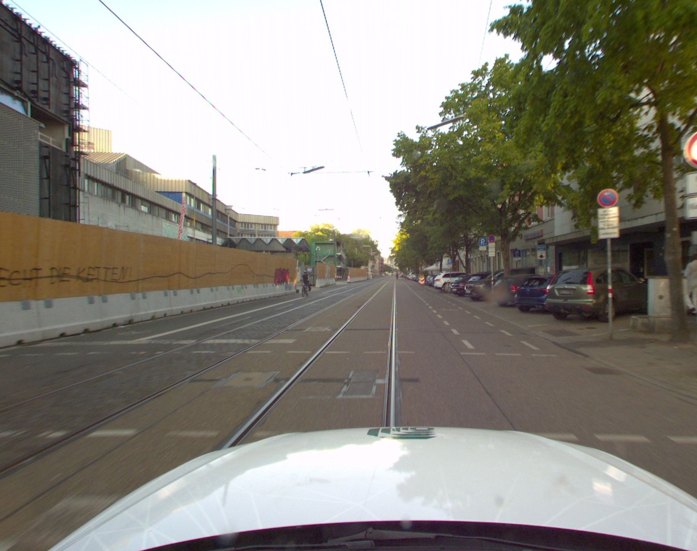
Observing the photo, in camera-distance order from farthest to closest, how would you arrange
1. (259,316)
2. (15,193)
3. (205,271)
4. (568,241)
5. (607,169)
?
(15,193) > (568,241) > (205,271) > (259,316) > (607,169)

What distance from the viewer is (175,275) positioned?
17341 millimetres

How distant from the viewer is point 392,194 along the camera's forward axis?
75.1 feet

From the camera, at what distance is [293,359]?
765cm

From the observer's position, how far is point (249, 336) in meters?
10.7

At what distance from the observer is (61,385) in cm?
629

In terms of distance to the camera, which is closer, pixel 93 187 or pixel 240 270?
pixel 240 270

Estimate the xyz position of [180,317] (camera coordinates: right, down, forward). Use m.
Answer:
(-6.21, 1.57, 16.42)

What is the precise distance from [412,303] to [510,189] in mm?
7640

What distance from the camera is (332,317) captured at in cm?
1488

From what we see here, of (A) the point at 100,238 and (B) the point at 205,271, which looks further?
(B) the point at 205,271

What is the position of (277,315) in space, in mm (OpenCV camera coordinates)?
(-2568, 1481, 15958)

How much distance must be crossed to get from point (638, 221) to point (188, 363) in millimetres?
15138

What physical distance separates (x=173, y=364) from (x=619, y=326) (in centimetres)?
1095

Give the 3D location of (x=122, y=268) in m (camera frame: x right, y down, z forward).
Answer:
(-7.11, -0.23, 14.12)

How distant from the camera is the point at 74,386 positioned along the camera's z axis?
246 inches

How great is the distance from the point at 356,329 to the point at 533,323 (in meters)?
5.80

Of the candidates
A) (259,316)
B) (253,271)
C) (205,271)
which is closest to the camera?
(259,316)

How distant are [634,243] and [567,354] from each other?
12.7 m

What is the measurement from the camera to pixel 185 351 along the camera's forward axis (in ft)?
28.7

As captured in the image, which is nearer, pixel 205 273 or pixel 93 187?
pixel 205 273

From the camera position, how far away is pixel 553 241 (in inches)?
870

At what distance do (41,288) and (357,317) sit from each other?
8.71m
